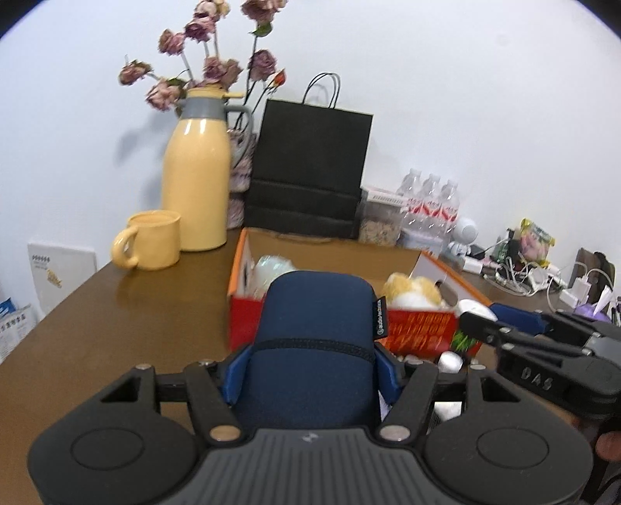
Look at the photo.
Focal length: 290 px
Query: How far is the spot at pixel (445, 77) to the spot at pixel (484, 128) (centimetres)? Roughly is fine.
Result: approx 20 centimetres
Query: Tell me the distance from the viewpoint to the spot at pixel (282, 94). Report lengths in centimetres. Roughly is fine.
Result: It's about 64 centimetres away.
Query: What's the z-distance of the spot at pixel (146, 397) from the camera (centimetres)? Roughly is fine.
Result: About 7 centimetres.
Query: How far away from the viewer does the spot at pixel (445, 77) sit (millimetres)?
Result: That's 616 millimetres.
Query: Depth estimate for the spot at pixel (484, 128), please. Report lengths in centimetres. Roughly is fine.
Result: About 68 centimetres.
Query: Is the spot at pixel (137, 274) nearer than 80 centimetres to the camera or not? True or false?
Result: true
